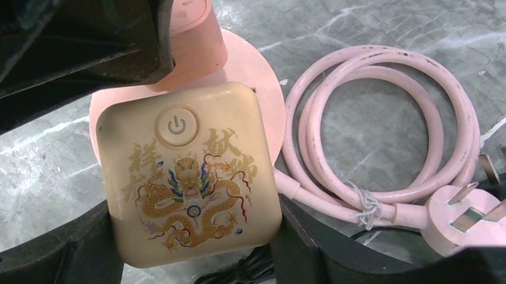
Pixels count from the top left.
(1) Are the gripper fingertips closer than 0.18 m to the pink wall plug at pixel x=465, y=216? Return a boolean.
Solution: True
